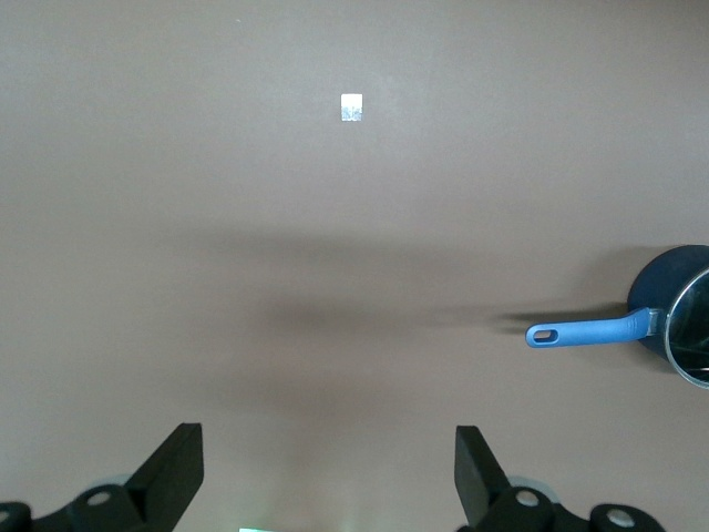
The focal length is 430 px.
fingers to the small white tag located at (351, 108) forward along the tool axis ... 36.8 cm.
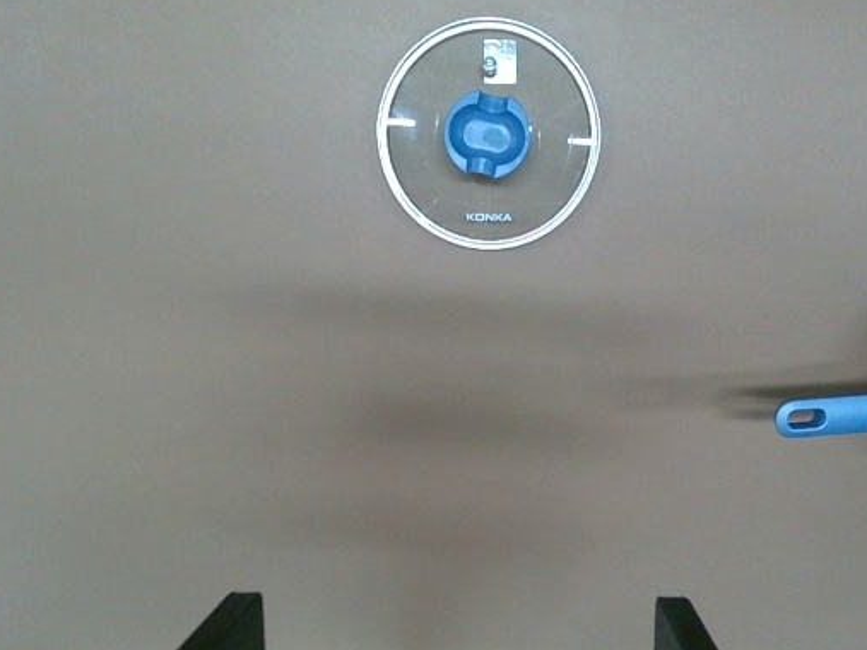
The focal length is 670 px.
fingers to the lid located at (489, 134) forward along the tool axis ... 32.0 cm.
